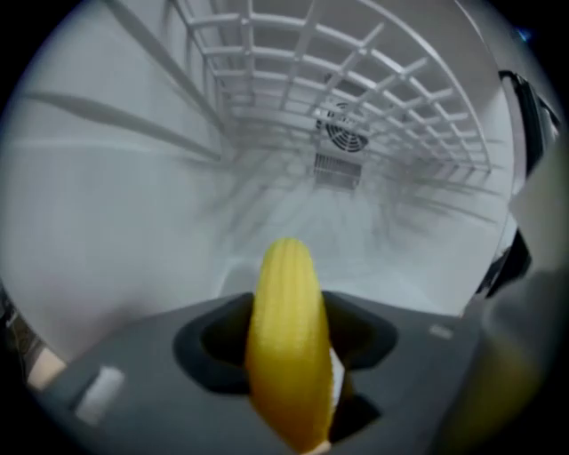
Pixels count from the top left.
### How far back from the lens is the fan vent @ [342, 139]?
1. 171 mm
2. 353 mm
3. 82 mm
1

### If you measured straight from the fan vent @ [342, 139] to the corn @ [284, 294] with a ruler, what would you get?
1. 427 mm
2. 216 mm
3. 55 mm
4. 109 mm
2

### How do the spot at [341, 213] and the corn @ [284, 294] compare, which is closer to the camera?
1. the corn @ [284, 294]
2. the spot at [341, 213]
1

